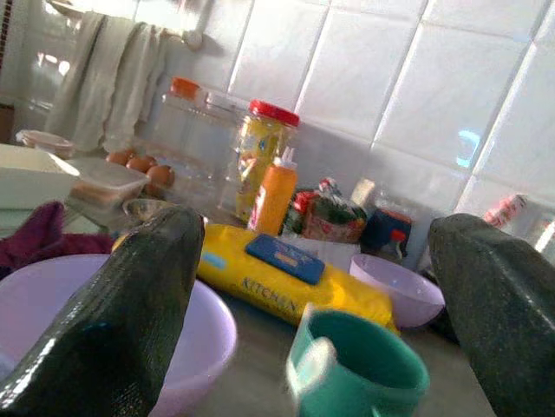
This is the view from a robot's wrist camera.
closer one? the surface at (410, 310) / the surface at (421, 88)
Tell me briefly.
The surface at (410, 310) sits closer.
Given the surface at (104, 221) and the surface at (148, 323), return the one farther from the camera. Tell me briefly.
Farther: the surface at (104, 221)
Which sits in front relative to the camera, the surface at (510, 112) or the surface at (57, 27)? Tell me briefly.
The surface at (510, 112), by the look of it.
Camera-to-surface at (153, 267) range? Roughly is fine. Tell me briefly.
7 cm.
